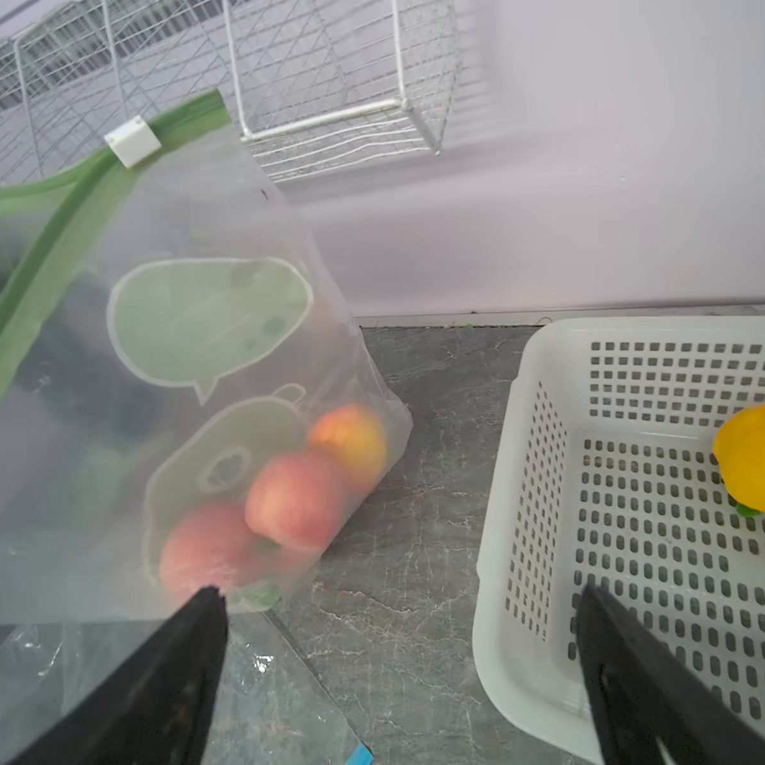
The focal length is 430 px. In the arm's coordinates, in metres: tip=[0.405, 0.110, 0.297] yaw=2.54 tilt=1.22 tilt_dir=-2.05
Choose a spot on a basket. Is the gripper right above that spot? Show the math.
Basket: at (524, 463)
Where the gripper would land: (511, 715)
Offset right in the image ~ 0.032 m
Offset up in the image ~ 0.135 m
Image right, in the arm's axes = (cos(yaw), sin(yaw)) = (cos(2.54), sin(2.54)) = (-0.824, 0.566)
Image up, in the arm's axes = (-sin(yaw), cos(yaw)) = (-0.566, -0.824)
Move = offset right * image right + offset up * image up = 0.032 * (-0.824, 0.566) + 0.135 * (-0.566, -0.824) = (-0.103, -0.093) m
Target = tip + move = (0.405, 0.110) + (-0.103, -0.093) = (0.302, 0.017) m
Length of the move = sqrt((-0.103)**2 + (-0.093)**2) = 0.139 m
Lined up (within 0.02 m)? 0.139 >= 0.02, so no
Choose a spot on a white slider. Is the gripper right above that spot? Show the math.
White slider: at (132, 140)
Where the gripper would land: (511, 715)
Offset right in the image ~ -0.072 m
Offset up in the image ~ 0.125 m
Image right, in the arm's axes = (cos(yaw), sin(yaw)) = (cos(2.54), sin(2.54)) = (-0.824, 0.566)
Image up, in the arm's axes = (-sin(yaw), cos(yaw)) = (-0.566, -0.824)
Move = offset right * image right + offset up * image up = -0.072 * (-0.824, 0.566) + 0.125 * (-0.566, -0.824) = (-0.011, -0.144) m
Target = tip + move = (0.405, 0.110) + (-0.011, -0.144) = (0.394, -0.034) m
Length of the move = sqrt((-0.011)**2 + (-0.144)**2) = 0.144 m
Lined up (within 0.02 m)? 0.144 >= 0.02, so no
